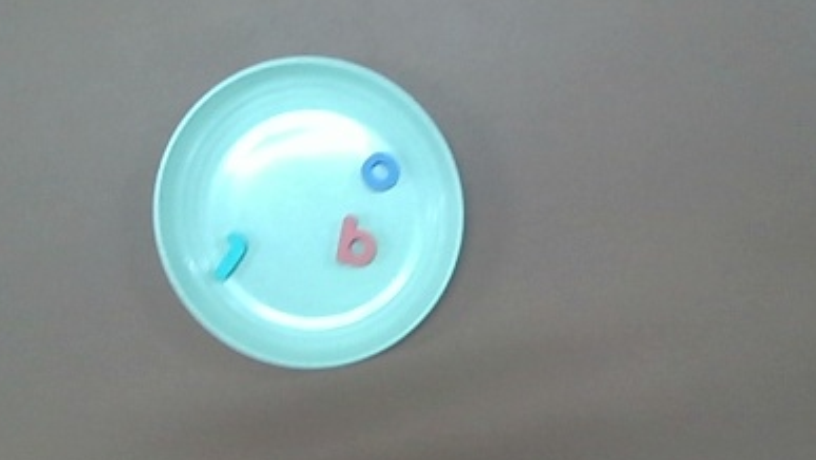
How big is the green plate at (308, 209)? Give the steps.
Real size ~ 19.8 cm
Edges: (308, 58), (308, 368)
Apparent size = 368 - 58 = 310 px
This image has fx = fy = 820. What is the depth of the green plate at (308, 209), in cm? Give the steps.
Distance from the camera = focal length * real size / apparent size = 820 * 19.8 / 310 = 52.4 cm
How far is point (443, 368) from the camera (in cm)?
57.2
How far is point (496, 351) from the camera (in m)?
0.572
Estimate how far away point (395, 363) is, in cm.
56.9
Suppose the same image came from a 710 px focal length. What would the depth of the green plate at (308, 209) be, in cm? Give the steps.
Distance from the camera = focal length * real size / apparent size = 710 * 19.8 / 310 = 45.3 cm
